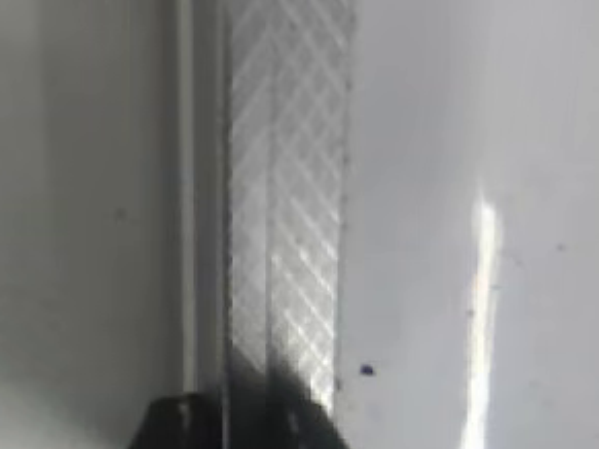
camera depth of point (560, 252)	0.13 metres
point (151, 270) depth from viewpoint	0.11 metres
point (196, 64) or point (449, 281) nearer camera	Point (196, 64)
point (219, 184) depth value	0.10 metres
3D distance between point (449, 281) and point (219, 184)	0.03 metres
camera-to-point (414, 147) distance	0.11 metres
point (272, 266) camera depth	0.11 metres
